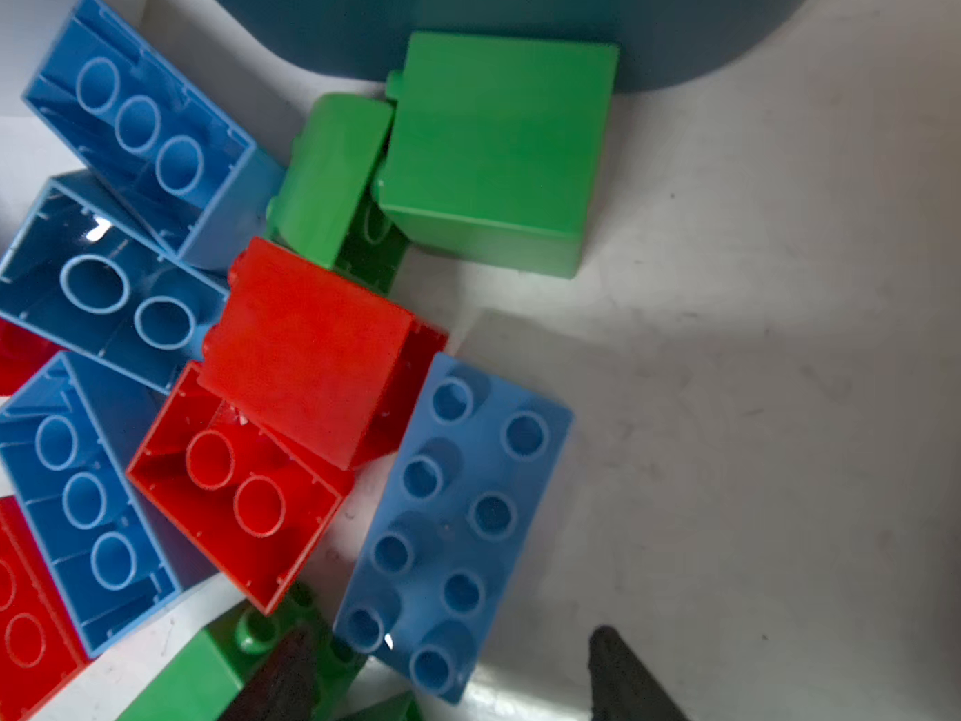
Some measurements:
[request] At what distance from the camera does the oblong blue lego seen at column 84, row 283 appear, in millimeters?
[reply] 109 mm.
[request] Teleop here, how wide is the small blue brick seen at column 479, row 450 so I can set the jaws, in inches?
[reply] 1.2 in.
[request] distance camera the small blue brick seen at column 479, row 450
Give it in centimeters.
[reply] 9.6 cm.
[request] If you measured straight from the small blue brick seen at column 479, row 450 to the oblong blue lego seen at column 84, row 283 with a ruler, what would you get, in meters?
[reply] 0.099 m.
